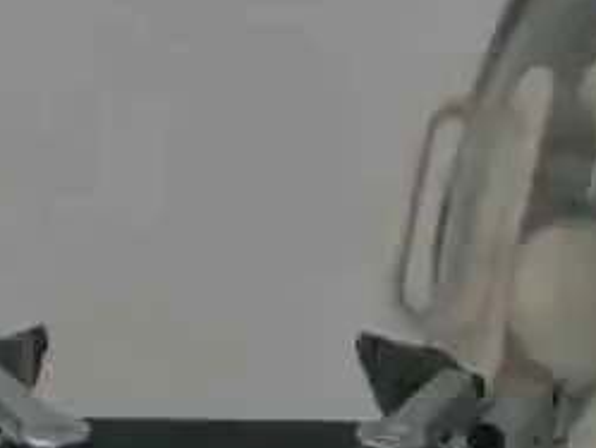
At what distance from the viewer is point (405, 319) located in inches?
25.82

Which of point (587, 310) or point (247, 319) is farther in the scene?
point (247, 319)

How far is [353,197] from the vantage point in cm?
65.0

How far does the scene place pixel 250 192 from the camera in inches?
25.21

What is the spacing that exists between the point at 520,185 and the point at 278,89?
0.796 ft

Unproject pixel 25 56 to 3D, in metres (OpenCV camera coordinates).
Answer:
(-0.212, -0.130, 0.584)

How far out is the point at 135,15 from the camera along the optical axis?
23.40 inches

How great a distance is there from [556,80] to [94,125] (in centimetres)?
34.4

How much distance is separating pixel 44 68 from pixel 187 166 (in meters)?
0.137

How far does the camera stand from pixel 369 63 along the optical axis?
623 millimetres

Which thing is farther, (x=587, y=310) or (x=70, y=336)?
(x=70, y=336)

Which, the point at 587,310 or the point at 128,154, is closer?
the point at 587,310

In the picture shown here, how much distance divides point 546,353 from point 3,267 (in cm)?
41.1

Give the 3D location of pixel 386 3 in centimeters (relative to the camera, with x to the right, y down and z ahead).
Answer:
(6.7, -17.2, 62.2)

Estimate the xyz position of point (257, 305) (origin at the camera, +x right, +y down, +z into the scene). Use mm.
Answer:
(-35, 64, 645)

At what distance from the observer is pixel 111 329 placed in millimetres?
633

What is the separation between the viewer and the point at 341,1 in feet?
2.024

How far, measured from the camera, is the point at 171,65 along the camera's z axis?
0.602m

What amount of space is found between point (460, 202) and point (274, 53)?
0.236 meters

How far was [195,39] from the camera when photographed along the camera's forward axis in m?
0.603

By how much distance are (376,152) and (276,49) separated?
114mm
